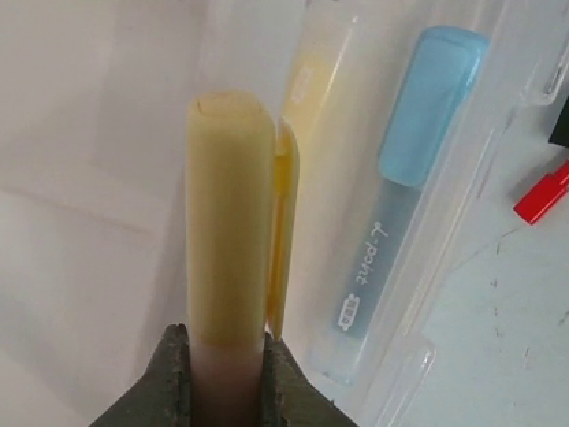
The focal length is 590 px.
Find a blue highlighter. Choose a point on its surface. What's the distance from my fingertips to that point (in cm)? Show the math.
Where the fingertips would meet: pixel (237, 339), depth ≈ 14.9 cm
Blue highlighter: pixel (452, 48), depth ≈ 16.3 cm
Forward = object depth − fingertip depth = 16.3 − 14.9 = 1.4 cm
Right of the fingertips ≈ 6.0 cm
Down from the fingertips ≈ -7.9 cm
Distance = √(forward² + right² + down²) = √(1.4² + 6.0² + (-7.9)²) = 10.0 cm
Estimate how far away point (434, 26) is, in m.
0.17
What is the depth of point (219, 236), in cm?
9.3
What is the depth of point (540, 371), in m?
0.31
